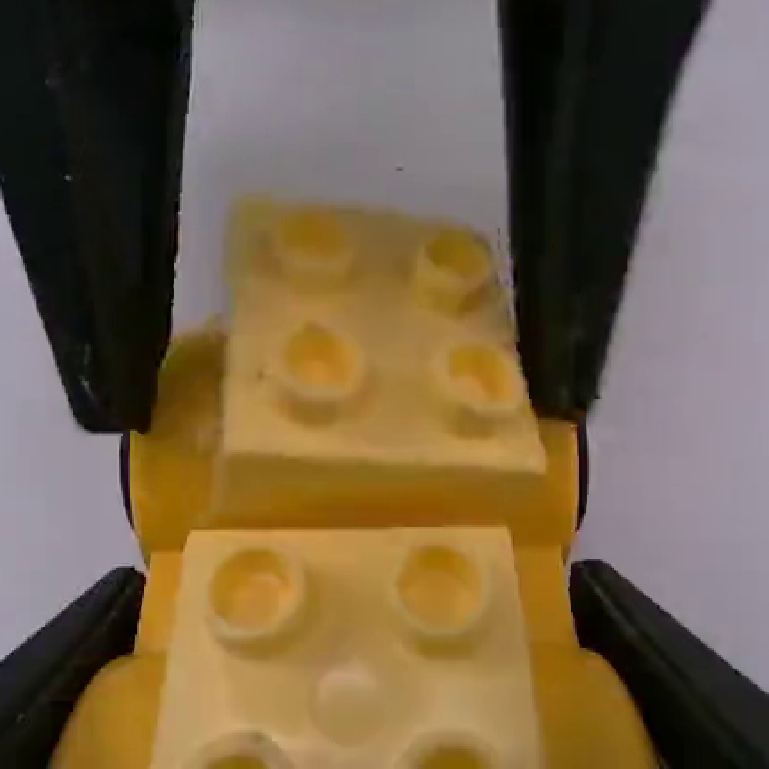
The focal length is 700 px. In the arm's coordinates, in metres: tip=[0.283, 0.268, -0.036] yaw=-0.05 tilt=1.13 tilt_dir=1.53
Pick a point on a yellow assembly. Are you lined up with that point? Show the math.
Yellow assembly: pixel (348, 689)
Spot straight below the gripper: (364, 605)
Gap right in the image ≈ -0.001 m
Gap up in the image ≈ -0.017 m
Image right, in the arm's axes = (cos(yaw), sin(yaw)) = (cos(-0.05), sin(-0.05)) = (0.999, -0.050)
Image up, in the arm's axes = (-sin(yaw), cos(yaw)) = (0.050, 0.999)
Move = gap right · image right + gap up · image up = -0.001 · (0.999, -0.050) + (-0.017) · (0.050, 0.999) = (-0.002, -0.017) m
Goal = tip + move = (0.283, 0.268) + (-0.002, -0.017) = (0.281, 0.251) m
Distance to move = √((-0.002)² + (-0.017)²) = 0.017 m
Lined up (within 0.02 m)? 0.017 < 0.02, so yes
